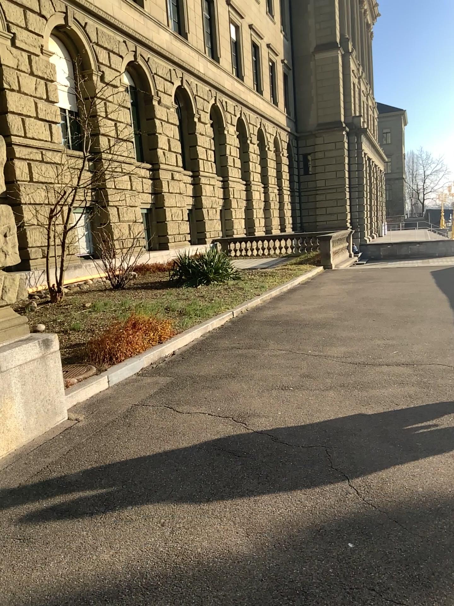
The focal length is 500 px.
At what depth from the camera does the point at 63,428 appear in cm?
377

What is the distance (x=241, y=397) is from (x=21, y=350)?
1.80 m

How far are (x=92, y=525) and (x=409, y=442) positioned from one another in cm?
204

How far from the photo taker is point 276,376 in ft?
15.7

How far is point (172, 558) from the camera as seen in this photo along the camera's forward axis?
2270 mm

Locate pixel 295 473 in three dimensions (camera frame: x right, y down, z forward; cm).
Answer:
(41, 105, 297)

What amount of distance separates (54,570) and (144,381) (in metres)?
2.65

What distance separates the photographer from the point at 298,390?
14.4 feet

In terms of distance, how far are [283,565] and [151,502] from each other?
0.85m

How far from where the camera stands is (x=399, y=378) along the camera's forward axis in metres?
4.49

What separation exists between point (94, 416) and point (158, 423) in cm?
56

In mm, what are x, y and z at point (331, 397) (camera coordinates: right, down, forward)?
(873, 841, 4172)

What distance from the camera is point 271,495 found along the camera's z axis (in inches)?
108

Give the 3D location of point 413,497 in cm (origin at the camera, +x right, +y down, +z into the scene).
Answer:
(101, 107, 269)

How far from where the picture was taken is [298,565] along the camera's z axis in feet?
7.22

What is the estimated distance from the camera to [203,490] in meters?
2.82

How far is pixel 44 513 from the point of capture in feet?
8.79
